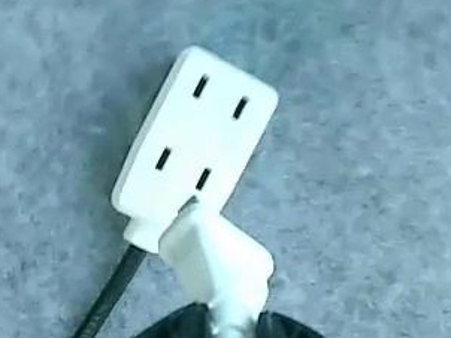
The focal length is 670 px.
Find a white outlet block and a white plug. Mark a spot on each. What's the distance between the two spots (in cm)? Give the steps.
White outlet block: at (199, 133), depth ≈ 18.0 cm
White plug: at (223, 265), depth ≈ 13.6 cm
Offset across the image ≈ 3.2 cm
Depth offset = 18.0 − 13.6 = 4.4 cm
Distance = √(offset across the image² + depth offset²) = √(3.2² + 4.4²) = 5.4 cm
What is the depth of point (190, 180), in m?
0.180
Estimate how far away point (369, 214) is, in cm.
21.0
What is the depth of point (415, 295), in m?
0.214
